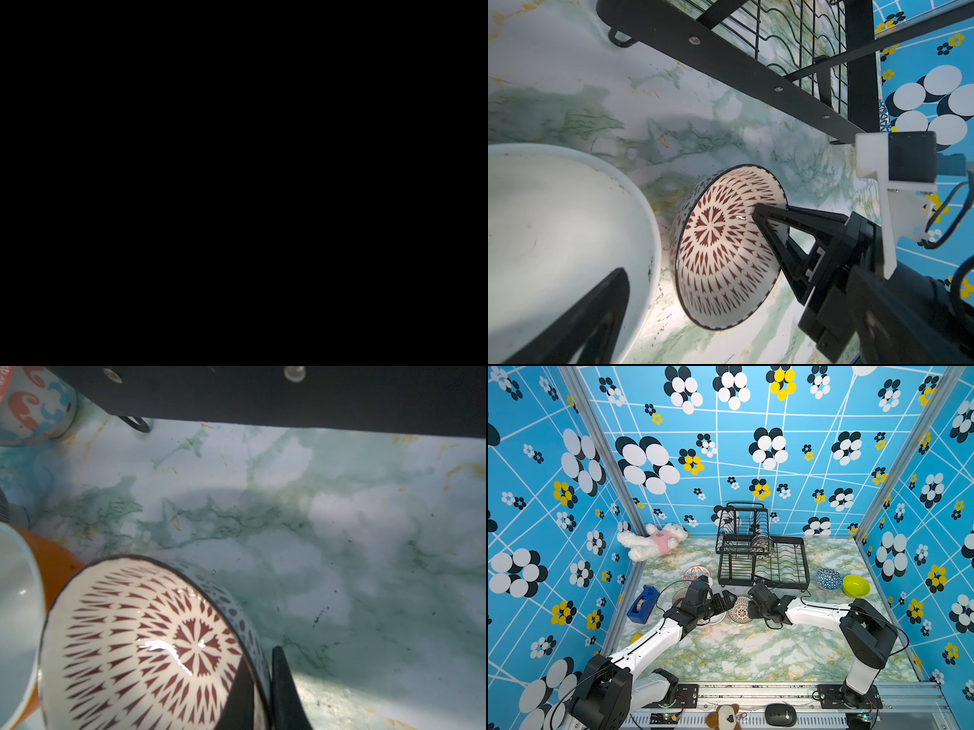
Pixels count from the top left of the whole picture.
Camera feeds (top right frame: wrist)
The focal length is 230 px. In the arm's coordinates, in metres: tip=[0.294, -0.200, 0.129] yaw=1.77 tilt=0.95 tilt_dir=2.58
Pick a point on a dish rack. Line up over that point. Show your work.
Dish rack: pixel (731, 64)
Where the gripper would land: (665, 252)
Error right in the picture ≈ 0.048 m
Error up in the picture ≈ 0.132 m
Picture right, in the arm's axes = (cos(yaw), sin(yaw)) = (cos(1.77), sin(1.77)) = (-0.198, 0.980)
Picture up, in the arm's axes = (-sin(yaw), cos(yaw)) = (-0.980, -0.198)
Move = error right * picture right + error up * picture up = 0.048 * (-0.198, 0.980) + 0.132 * (-0.980, -0.198) = (-0.139, 0.021) m
Target = tip + move = (0.294, -0.200) + (-0.139, 0.021) = (0.155, -0.179) m
Distance to move = sqrt((-0.139)^2 + 0.021^2) = 0.141 m
Lined up already (within 0.02 m)? 0.141 >= 0.02, so no
